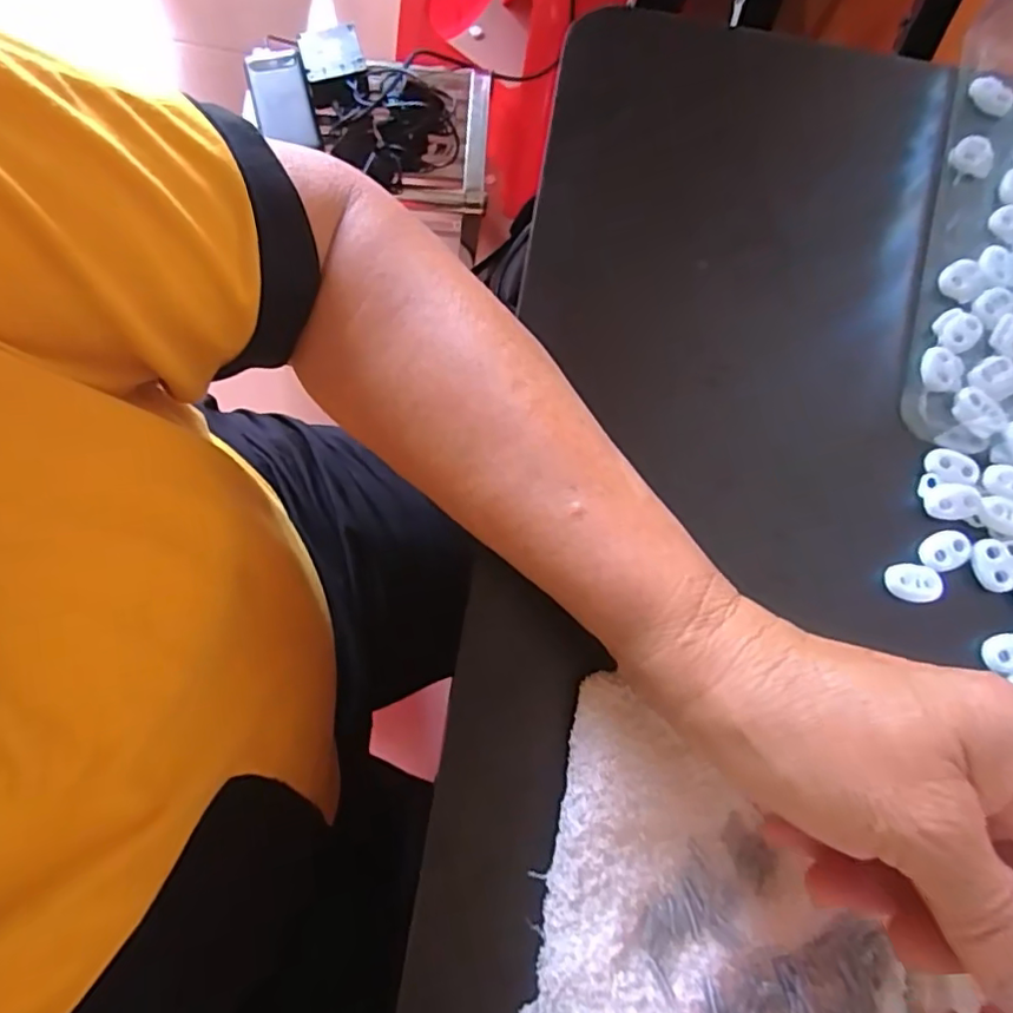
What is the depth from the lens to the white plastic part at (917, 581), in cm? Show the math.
Edge pixels: (883, 583), (944, 583)
True size parallel to the image plane: about 2.6 cm
Size in pixels = 944 - 883 = 61 px
Focal length: about 670 px
Depth = focal length * true size / size in pixels = 670 * 2.6 / 61 = 28.6 cm
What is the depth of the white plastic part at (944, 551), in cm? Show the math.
Edge pixels: (917, 551), (972, 551)
True size parallel to the image plane: about 2.4 cm
Size in pixels = 972 - 917 = 55 px
Depth = focal length * true size / size in pixels = 670 * 2.4 / 55 = 29.2 cm
